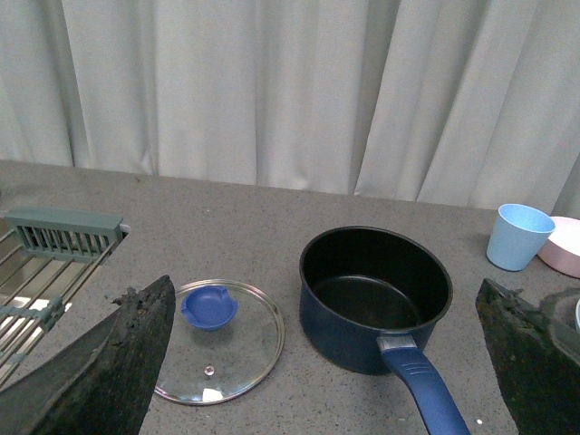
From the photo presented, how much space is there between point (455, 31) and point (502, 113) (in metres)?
0.17

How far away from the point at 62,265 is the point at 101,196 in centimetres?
14.3

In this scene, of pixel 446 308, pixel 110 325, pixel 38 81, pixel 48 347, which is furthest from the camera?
pixel 38 81

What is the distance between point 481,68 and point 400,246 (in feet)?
1.08

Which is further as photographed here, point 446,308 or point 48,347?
point 48,347

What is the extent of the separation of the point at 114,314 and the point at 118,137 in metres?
0.72

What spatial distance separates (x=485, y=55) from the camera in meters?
0.55

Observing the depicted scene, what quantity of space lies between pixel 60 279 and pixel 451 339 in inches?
23.07

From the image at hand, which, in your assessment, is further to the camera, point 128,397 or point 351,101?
point 351,101

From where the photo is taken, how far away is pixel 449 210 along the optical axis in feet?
2.30

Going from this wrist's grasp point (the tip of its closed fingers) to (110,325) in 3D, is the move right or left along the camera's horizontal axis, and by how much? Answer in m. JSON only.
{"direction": "left", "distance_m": 0.048}

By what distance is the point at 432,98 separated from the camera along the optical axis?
0.61 metres

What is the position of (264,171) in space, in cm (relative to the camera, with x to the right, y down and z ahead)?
(-5.1, -10.4, 73.2)

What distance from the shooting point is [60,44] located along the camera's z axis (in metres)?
0.64

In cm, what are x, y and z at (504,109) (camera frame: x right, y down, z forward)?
(36.9, -19.6, 61.6)

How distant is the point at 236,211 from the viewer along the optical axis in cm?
65.3

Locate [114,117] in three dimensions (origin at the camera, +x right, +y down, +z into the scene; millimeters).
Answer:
(-333, -202, 684)

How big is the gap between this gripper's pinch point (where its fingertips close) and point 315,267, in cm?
36.6

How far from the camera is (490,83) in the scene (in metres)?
0.57

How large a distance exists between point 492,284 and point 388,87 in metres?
0.56

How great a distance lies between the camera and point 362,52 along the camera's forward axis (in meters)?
0.57

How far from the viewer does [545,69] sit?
0.57 m

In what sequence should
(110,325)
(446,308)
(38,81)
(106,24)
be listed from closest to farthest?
1. (110,325)
2. (446,308)
3. (106,24)
4. (38,81)

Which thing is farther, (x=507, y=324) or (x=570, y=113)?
(x=570, y=113)

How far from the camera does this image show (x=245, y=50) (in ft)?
1.95

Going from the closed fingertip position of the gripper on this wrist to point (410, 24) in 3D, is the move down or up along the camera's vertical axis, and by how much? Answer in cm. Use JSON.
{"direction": "up", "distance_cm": 31.5}

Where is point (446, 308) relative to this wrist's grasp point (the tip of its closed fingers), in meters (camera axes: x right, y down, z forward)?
(0.148, 0.068, 0.262)
